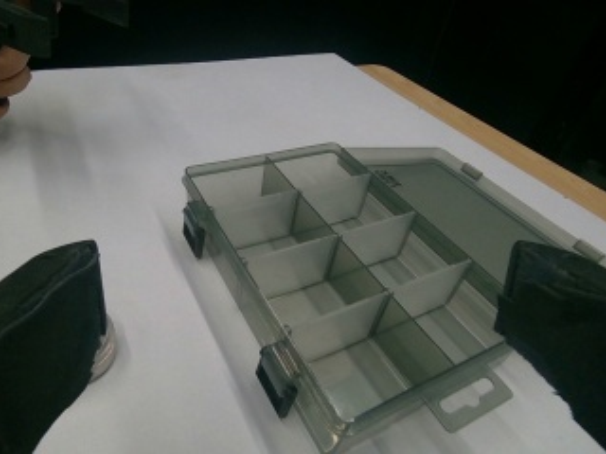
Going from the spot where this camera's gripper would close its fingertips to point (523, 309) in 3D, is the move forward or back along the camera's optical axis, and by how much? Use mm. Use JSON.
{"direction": "back", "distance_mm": 30}

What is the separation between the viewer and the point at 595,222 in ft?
1.251

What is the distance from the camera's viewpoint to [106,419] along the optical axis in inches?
7.33

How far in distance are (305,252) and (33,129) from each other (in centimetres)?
29.9

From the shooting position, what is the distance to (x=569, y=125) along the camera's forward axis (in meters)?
1.302

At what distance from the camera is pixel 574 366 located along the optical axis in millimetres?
74

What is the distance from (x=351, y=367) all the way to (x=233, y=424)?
0.230ft

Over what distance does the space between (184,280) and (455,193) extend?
0.814 ft

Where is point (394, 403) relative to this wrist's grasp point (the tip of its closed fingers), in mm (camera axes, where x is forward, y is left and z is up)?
(61, -39, -67)

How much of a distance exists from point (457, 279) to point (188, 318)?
0.161m

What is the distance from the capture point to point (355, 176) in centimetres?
30.1

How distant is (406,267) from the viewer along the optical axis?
0.298 metres

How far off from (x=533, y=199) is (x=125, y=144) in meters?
0.378

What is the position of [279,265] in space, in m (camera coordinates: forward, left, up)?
(0.239, 0.014, -0.023)

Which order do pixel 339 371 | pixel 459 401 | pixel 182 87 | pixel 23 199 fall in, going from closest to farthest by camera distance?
1. pixel 459 401
2. pixel 339 371
3. pixel 23 199
4. pixel 182 87

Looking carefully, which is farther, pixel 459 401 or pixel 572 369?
pixel 459 401

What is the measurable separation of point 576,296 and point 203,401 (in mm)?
177

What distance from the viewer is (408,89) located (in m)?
0.625

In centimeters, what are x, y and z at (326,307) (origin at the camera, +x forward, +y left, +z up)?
(25.9, -1.4, -5.0)

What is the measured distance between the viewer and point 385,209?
0.308 metres

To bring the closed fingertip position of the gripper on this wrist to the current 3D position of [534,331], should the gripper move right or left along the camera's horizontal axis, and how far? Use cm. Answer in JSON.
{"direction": "right", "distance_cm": 4.5}

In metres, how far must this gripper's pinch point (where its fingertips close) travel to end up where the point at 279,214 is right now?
0.172

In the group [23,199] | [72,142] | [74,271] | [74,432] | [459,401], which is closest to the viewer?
[74,271]

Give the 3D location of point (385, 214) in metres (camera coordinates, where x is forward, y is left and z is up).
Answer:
(0.310, -0.060, 0.009)

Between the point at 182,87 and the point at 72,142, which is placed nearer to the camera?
the point at 72,142

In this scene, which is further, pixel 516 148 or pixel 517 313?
pixel 516 148

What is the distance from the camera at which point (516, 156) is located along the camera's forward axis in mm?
491
